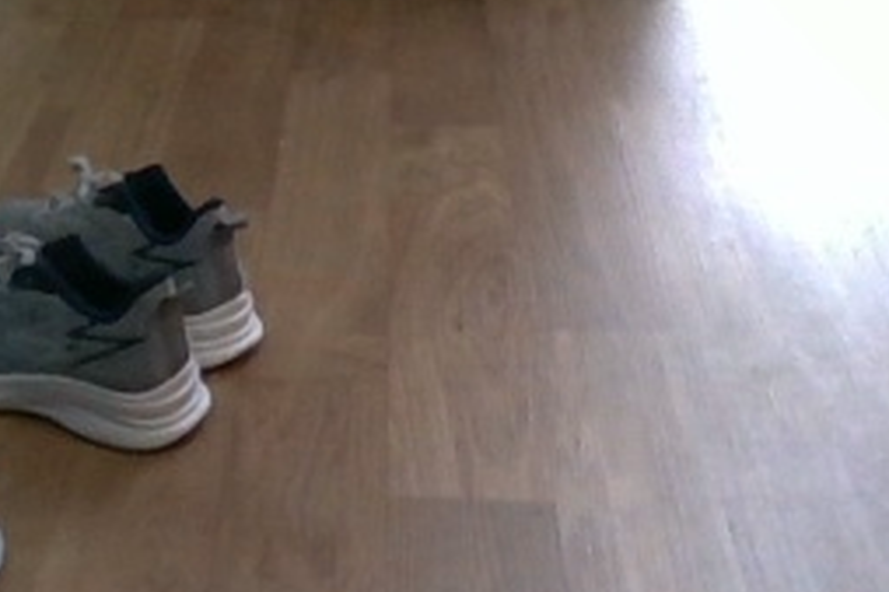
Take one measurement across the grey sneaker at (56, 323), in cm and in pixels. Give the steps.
True size ≈ 11.9 cm
Opposite edges: (31, 412), (79, 243)
Apparent size = √((79 − 31)² + (412 − 243)²) = 176 px
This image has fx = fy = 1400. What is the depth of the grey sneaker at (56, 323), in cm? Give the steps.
Distance from the camera = focal length × true size / apparent size = 1400 × 11.9 / 176 = 94.7 cm
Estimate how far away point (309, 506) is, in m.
0.882
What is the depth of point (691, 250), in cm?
115.6
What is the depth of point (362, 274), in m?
1.126
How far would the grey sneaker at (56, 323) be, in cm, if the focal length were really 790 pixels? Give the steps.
Distance from the camera = focal length × true size / apparent size = 790 × 11.9 / 176 = 53.4 cm
